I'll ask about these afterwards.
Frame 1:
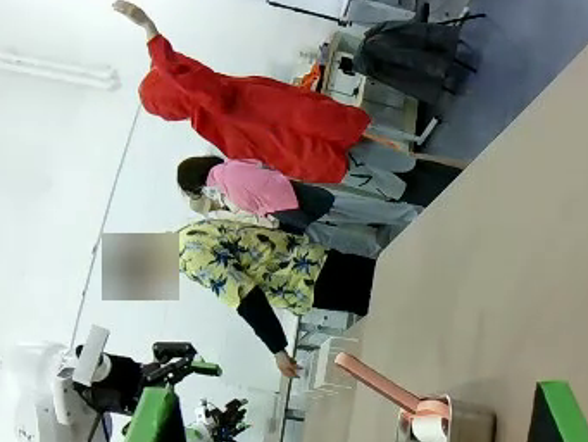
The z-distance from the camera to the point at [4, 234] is 4.44 m.
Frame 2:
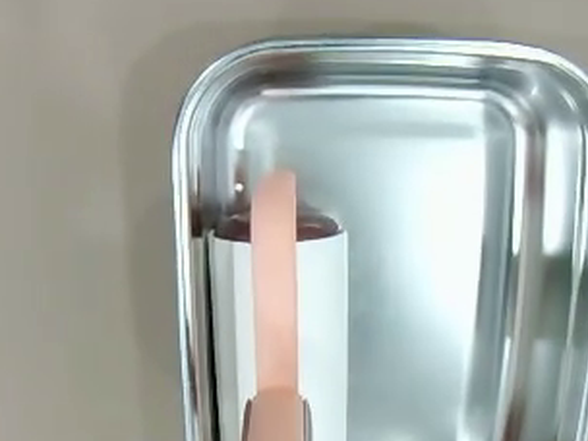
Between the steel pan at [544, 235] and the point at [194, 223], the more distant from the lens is the steel pan at [544, 235].
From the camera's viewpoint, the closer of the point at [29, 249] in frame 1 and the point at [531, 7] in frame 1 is the point at [531, 7] in frame 1.
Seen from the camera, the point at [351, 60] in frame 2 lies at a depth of 0.19 m.
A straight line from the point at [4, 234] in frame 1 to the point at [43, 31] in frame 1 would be 1.54 m long.
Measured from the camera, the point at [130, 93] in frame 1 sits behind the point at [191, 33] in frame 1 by 0.65 m.
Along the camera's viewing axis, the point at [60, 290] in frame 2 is 0.25 m out.
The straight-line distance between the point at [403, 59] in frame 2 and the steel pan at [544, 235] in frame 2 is 0.09 m.
